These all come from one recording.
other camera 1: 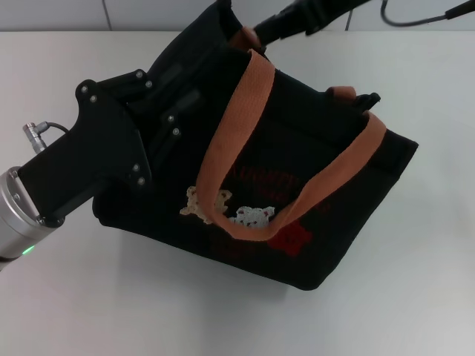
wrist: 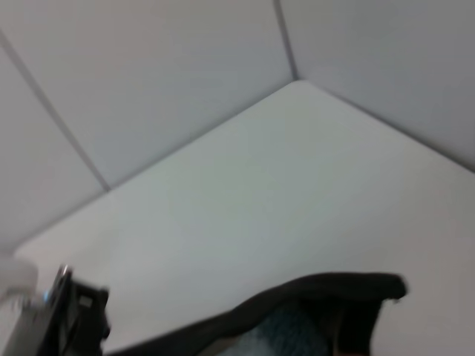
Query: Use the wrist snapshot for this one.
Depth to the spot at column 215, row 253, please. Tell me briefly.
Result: 58.6 centimetres.
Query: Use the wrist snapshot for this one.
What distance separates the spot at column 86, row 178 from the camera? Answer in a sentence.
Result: I'd say 74.5 centimetres.
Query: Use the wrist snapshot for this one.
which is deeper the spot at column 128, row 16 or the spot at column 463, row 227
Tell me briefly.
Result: The spot at column 128, row 16, I'd say.
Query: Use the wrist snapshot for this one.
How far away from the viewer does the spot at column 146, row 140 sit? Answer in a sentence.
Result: That's 76.4 centimetres.
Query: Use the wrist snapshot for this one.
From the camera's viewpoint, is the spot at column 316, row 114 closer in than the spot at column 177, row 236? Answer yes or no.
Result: No
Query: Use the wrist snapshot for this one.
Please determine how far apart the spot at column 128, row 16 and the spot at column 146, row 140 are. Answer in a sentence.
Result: It's about 20.1 centimetres.
